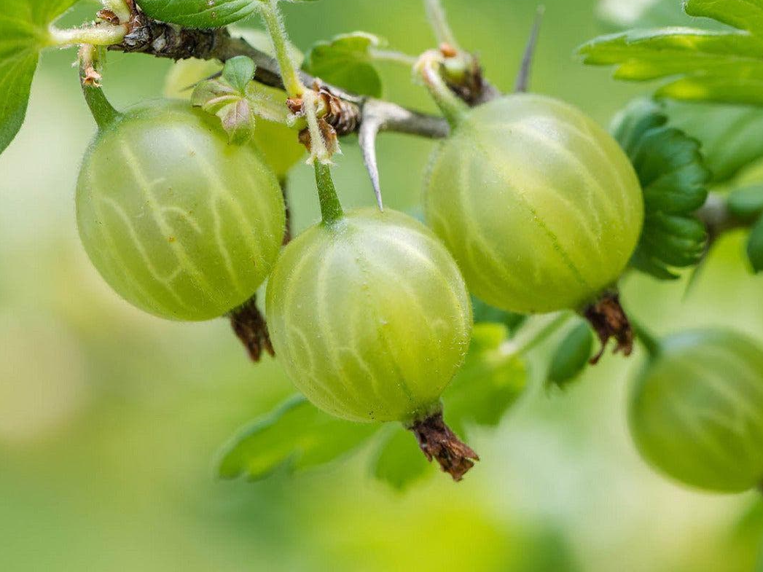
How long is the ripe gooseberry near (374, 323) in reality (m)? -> approximately 0.023 m
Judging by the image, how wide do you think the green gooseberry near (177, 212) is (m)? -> approximately 0.019 m
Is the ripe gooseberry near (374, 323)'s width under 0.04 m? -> yes
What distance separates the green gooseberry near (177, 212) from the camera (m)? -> approximately 0.137 m
